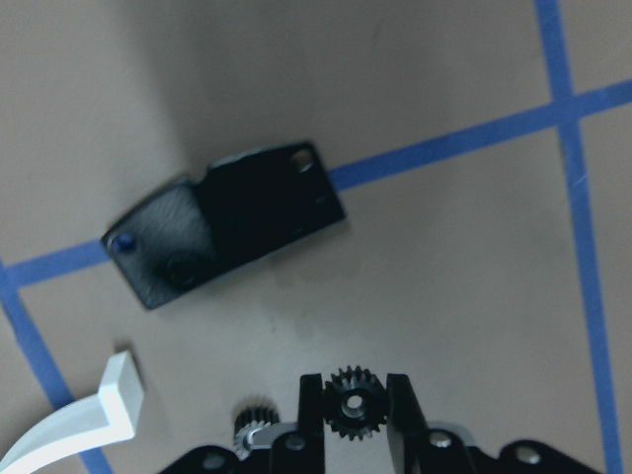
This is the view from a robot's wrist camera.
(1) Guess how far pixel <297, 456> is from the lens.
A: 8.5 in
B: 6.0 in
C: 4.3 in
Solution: C
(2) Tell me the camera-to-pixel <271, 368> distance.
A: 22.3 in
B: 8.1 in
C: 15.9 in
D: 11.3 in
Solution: B
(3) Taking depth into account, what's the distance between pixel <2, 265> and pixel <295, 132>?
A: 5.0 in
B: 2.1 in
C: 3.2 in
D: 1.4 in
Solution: A
